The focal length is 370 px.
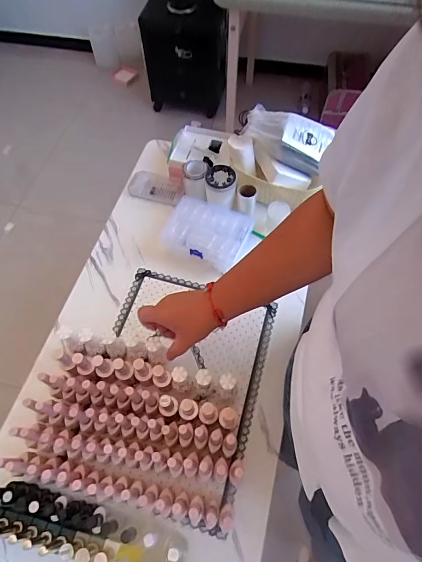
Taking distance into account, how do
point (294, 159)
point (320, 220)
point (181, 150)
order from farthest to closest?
point (181, 150), point (294, 159), point (320, 220)

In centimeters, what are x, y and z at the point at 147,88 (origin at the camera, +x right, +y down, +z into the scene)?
(-32.8, -100.1, 191.1)

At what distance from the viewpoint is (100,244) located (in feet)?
2.584

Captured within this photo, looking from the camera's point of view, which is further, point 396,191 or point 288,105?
point 288,105

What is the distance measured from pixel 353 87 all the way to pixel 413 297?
189.7 centimetres

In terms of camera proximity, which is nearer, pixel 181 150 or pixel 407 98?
pixel 407 98

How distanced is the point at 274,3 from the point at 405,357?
157.9 centimetres

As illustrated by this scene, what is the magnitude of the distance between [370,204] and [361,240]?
1.11 inches

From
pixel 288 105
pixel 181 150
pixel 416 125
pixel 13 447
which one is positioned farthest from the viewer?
pixel 288 105

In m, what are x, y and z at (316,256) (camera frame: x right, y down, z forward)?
(0.140, -0.034, 0.503)

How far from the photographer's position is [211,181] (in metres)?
0.740

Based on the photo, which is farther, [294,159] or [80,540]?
[294,159]

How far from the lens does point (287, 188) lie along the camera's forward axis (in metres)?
0.749

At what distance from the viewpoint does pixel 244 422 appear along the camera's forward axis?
62.0 cm

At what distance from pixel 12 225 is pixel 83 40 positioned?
1296 millimetres

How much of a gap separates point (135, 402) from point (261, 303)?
0.254m

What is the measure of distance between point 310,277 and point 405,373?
29.8cm

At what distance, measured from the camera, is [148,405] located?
59.8cm

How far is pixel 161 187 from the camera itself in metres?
0.836

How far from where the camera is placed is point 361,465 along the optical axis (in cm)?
32.1

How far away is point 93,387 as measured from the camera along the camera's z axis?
1.875 feet

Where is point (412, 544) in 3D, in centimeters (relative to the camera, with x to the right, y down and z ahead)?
(14.6, 19.1, 27.8)

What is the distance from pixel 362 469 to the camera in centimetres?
32.0
